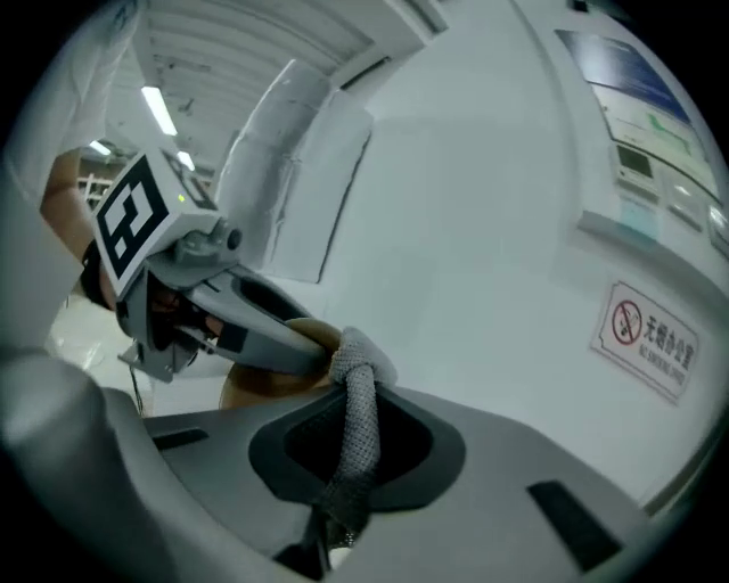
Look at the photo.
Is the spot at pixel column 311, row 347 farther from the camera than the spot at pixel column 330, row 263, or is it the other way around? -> the spot at pixel column 330, row 263
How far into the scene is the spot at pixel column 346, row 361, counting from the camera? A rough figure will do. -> 10 cm
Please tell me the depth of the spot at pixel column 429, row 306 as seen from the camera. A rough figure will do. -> 33 cm
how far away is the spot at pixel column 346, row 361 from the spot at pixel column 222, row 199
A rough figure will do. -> 49 cm
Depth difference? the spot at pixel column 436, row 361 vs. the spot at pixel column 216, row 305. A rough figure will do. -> 23 cm
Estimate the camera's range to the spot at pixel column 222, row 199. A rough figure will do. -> 32 cm
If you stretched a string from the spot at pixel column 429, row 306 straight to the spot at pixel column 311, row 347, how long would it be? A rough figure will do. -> 28 cm
